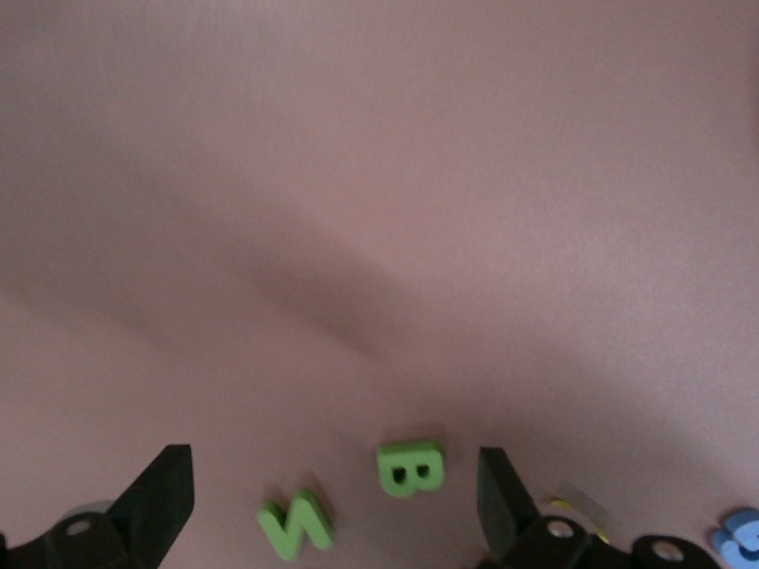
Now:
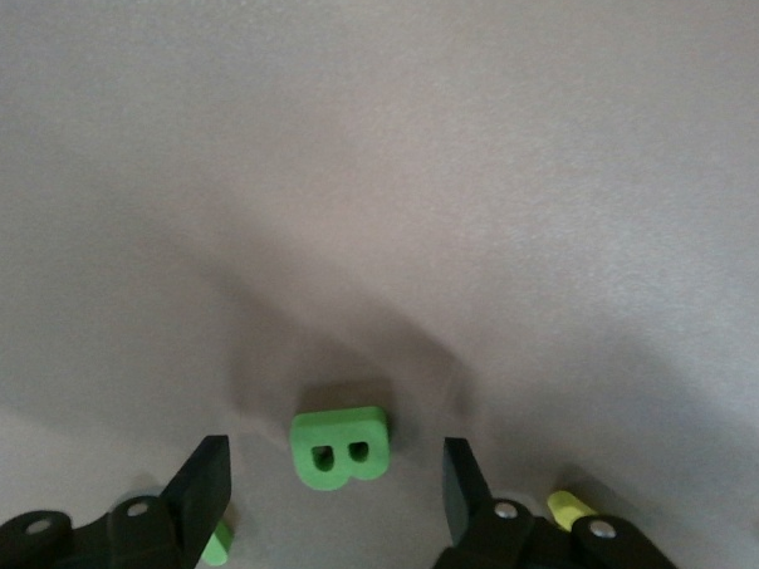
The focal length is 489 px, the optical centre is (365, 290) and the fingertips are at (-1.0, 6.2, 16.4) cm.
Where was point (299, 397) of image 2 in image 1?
[382, 434]
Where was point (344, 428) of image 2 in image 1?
[413, 456]
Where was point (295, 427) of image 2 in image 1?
[380, 455]
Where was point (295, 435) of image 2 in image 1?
[380, 460]
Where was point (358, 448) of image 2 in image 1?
[423, 469]
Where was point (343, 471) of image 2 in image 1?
[413, 484]
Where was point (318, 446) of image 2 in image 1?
[396, 467]
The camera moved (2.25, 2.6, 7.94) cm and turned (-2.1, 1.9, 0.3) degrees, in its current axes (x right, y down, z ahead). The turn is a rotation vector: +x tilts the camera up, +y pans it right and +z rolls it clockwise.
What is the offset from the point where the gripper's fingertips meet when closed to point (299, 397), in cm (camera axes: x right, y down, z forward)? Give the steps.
Same point in image 1: (382, 434)
Lens distortion: small
With the camera's turn undone = (382, 434) rotated by (2.1, -1.9, -0.3) degrees = (366, 415)
Shift in x = 366 − 299 = 67 px
Pixels from centre = 366 − 365 = 1 px
Depth = (focal length × move right − pixels from centre × move ahead) ÷ shift = (489 × 2.25 − 1 × 7.94) ÷ 67 = (1100.25 − 7.94) ÷ 67 = 1092.31 ÷ 67 = 16.3 cm
Right of the camera = (x − centre x) × depth ÷ focal length = (299 − 365) × 16.3 ÷ 489 = -2.2 cm
Down from the camera = (y − centre y) × depth ÷ focal length = (397 − 290) × 16.3 ÷ 489 = 3.6 cm
From the fingertips = (right, down, depth) − fingertips = (-2.2, 3.6, 16.3) − (-1.0, 6.2, 16.4) = (-1.2, -2.6, -0.1) cm
Is that point where the fingertips would close? no
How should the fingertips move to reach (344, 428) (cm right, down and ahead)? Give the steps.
Same point in image 1: (413, 456)
Lens distortion: small
With the camera's turn undone = (413, 456) rotated by (2.1, -1.9, -0.3) degrees = (397, 436)
Shift in x = 397 − 344 = 53 px
Pixels from centre = 397 − 365 = 32 px
Depth = (focal length × move right − pixels from centre × move ahead) ÷ shift = (489 × 2.25 − 32 × 7.94) ÷ 53 = (1100.25 − 254.08) ÷ 53 = 846.17 ÷ 53 = 16.0 cm
Right of the camera = (x − centre x) × depth ÷ focal length = (344 − 365) × 16.0 ÷ 489 = -0.7 cm
Down from the camera = (y − centre y) × depth ÷ focal length = (428 − 290) × 16.0 ÷ 489 = 4.5 cm
From the fingertips = (right, down, depth) − fingertips = (-0.7, 4.5, 16.0) − (-1.0, 6.2, 16.4) = (0.3, -1.7, -0.4) cm
Is that point where the fingertips would close? maybe
